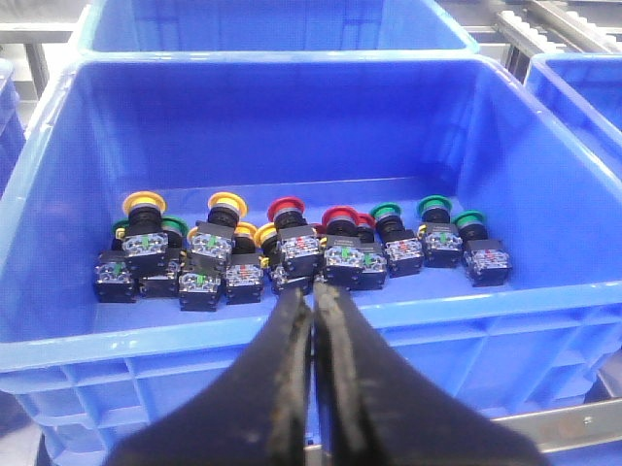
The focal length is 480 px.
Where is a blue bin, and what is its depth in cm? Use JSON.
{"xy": [118, 24], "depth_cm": 61.6}
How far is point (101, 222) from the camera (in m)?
0.464
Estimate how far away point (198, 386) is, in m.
0.275
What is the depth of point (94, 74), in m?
0.448
